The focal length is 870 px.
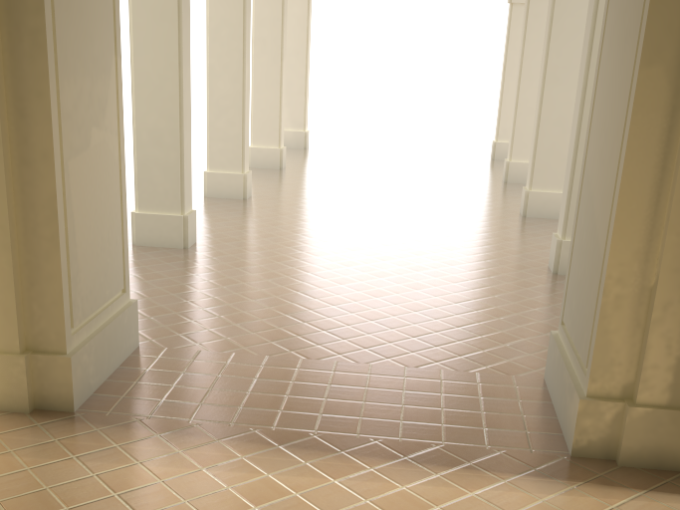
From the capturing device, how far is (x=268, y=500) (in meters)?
5.04

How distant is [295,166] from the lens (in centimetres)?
1917

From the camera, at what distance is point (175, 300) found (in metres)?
8.99

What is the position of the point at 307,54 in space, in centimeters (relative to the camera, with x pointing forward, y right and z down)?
(2196, -81, -482)

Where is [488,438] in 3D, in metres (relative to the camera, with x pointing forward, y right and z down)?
(6.05, 1.05, 1.29)

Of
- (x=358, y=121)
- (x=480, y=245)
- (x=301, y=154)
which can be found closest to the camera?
(x=480, y=245)

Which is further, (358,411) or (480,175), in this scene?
(480,175)

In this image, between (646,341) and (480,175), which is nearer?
(646,341)

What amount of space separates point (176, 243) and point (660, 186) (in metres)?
7.06

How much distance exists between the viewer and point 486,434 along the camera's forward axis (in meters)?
6.12

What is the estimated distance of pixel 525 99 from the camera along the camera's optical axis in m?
17.9

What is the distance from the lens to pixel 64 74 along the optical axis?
5.90 meters

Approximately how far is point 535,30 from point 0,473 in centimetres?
1487

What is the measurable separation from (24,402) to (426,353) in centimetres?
347

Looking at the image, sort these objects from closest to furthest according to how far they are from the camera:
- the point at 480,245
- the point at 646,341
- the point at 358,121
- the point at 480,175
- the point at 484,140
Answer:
the point at 646,341
the point at 480,245
the point at 480,175
the point at 484,140
the point at 358,121

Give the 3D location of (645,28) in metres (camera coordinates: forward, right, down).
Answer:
(5.27, 1.76, -1.29)

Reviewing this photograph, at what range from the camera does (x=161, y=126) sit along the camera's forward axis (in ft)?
35.9

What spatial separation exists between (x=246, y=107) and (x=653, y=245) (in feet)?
33.3

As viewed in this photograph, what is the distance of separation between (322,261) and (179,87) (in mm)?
2716

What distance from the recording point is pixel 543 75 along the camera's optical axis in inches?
557

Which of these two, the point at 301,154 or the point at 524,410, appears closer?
the point at 524,410

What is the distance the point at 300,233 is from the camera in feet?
41.0

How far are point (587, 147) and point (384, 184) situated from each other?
10613 mm
